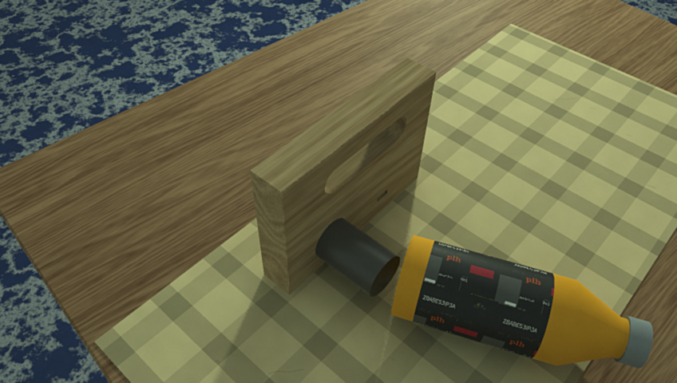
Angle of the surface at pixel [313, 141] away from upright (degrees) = 90
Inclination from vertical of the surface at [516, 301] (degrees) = 63
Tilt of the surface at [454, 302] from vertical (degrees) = 41
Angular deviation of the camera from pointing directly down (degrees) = 42
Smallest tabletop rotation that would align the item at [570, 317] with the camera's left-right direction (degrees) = 19
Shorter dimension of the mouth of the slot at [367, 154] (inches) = 0.9
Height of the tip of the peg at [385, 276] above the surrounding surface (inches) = 2.0
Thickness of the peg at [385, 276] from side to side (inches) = 1.3
